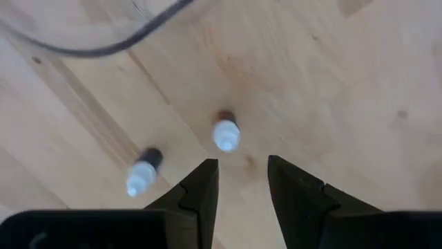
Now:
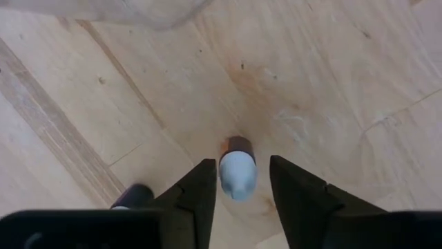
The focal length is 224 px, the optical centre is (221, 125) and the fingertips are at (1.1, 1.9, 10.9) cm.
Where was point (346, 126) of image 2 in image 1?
[303, 102]
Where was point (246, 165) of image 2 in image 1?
[232, 129]
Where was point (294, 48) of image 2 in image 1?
[265, 47]
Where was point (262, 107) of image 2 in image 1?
[243, 88]
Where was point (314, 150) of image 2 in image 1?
[280, 119]
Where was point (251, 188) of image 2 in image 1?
[235, 147]
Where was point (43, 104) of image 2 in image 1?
[74, 86]
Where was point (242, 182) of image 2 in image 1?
[228, 143]
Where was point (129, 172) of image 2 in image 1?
[143, 138]
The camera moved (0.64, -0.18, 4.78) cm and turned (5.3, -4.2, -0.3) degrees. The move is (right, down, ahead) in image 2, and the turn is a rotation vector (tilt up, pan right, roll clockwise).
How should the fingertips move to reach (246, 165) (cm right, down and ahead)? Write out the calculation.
Same point in image 1: (232, 129)
Lens distortion: small
With the camera's turn undone = (232, 129) rotated by (-5.3, 4.2, 0.3) degrees = (249, 150)
Parallax in y = 150 − 165 = -15 px
Pixels from centre = 150 − 125 = 25 px
Depth = (focal length × move down − pixels from centre × move ahead) / parallax = (224 × (-0.18) − 25 × 4.78) / (-15) = (-40.32 − 119.5) / (-15) = -159.82 / (-15) = 10.7 cm
Right of the camera = (x − centre x) × depth / focal length = (246 − 221) × 10.7 / 224 = 1.2 cm
Down from the camera = (y − centre y) × depth / focal length = (165 − 125) × 10.7 / 224 = 1.9 cm
Offset = (right, down, depth) − fingertips = (1.2, 1.9, 10.7) − (1.1, 1.9, 10.9) = (0.1, 0.0, -0.2) cm
Between the fingers? yes
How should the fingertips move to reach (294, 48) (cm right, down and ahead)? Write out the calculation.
Same point in image 1: (265, 47)
Lens distortion: small
With the camera's turn undone = (265, 47) rotated by (-5.3, 4.2, 0.3) degrees = (281, 69)
Parallax in y = 69 − 48 = 21 px
Pixels from centre = 69 − 125 = -56 px
Depth = (focal length × move down − pixels from centre × move ahead) / parallax = (224 × (-0.18) − (-56) × 4.78) / 21 = (-40.32 − (-267.68)) / 21 = 227.36 / 21 = 10.8 cm
Right of the camera = (x − centre x) × depth / focal length = (294 − 221) × 10.8 / 224 = 3.5 cm
Down from the camera = (y − centre y) × depth / focal length = (48 − 125) × 10.8 / 224 = -3.7 cm
Offset = (right, down, depth) − fingertips = (3.5, -3.7, 10.8) − (1.1, 1.9, 10.9) = (2.4, -5.6, -0.1) cm
Between the fingers? no
